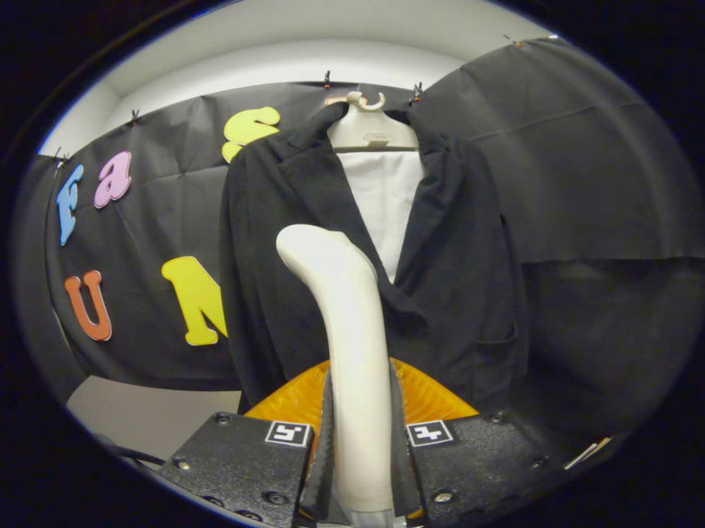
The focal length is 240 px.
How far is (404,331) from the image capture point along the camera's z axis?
24.9 cm

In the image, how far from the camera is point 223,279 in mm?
241

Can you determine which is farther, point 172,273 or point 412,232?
point 172,273

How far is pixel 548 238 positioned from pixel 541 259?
5.8cm

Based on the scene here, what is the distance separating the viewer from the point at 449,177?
0.260m

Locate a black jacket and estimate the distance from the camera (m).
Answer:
(454, 292), 0.263 m

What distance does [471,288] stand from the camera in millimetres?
265

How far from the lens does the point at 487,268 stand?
271mm

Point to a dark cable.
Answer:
(123, 453)

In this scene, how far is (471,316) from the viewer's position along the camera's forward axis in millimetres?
263

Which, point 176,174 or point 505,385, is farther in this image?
point 176,174

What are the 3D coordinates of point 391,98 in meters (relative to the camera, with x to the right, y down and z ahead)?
(0.134, -0.726, 0.672)

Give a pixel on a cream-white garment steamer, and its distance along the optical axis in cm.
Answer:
(347, 323), 11.9 cm

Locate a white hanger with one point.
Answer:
(369, 125)

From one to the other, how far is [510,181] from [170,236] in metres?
0.871

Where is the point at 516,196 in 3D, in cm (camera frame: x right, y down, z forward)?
(36.9, -17.8, 42.0)

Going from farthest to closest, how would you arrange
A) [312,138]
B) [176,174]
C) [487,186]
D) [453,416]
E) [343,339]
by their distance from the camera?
1. [176,174]
2. [487,186]
3. [312,138]
4. [343,339]
5. [453,416]

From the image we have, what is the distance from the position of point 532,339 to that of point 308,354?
558mm

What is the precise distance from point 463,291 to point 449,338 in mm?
69

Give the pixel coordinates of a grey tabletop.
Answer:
(145, 411)

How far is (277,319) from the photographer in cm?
23.5

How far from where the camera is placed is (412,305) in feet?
0.813
